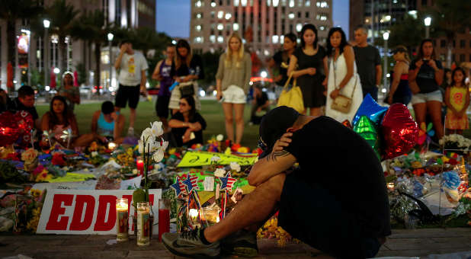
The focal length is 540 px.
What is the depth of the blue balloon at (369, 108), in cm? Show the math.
Edges: (371, 96), (352, 126)
Real size ≈ 30.8 cm
Size in pixels = √((371 - 352)² + (126 - 96)²) = 36 px
Distance = focal length × real size / size in pixels = 540 × 30.8 / 36 = 462.0 cm
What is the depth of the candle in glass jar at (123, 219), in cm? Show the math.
Edges: (122, 197), (122, 241)
Real size ≈ 30.3 cm
Size in pixels = 241 - 197 = 44 px
Distance = focal length × real size / size in pixels = 540 × 30.3 / 44 = 371.9 cm
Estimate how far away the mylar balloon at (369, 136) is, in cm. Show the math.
Edges: (352, 126), (381, 158)
Real size ≈ 35.1 cm
Size in pixels = √((381 - 352)² + (158 - 126)²) = 43 px
Distance = focal length × real size / size in pixels = 540 × 35.1 / 43 = 440.8 cm
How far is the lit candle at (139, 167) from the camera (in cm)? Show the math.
Edges: (140, 159), (140, 174)
Real size ≈ 16.8 cm
Size in pixels = 174 - 159 = 15 px
Distance = focal length × real size / size in pixels = 540 × 16.8 / 15 = 604.8 cm
